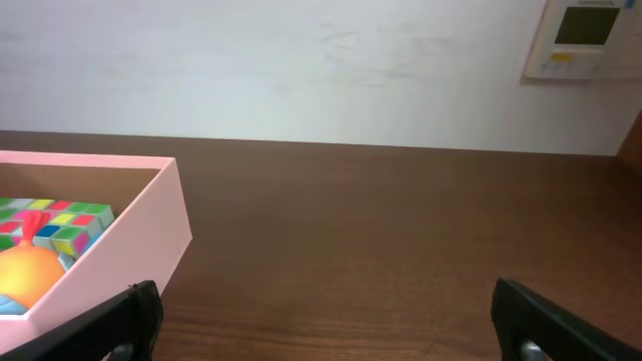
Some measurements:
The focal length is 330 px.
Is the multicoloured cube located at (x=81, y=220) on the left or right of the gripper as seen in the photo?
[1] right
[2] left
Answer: 2
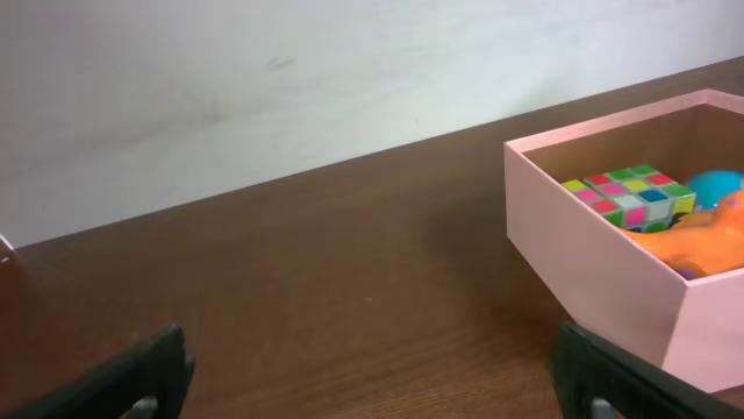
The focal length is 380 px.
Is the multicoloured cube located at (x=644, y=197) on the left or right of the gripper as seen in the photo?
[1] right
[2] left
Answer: 1
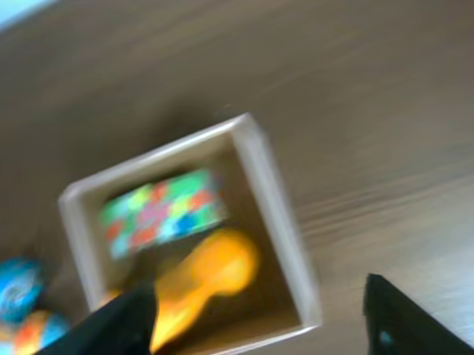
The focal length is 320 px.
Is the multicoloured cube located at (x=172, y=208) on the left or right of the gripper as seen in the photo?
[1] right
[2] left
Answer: 2
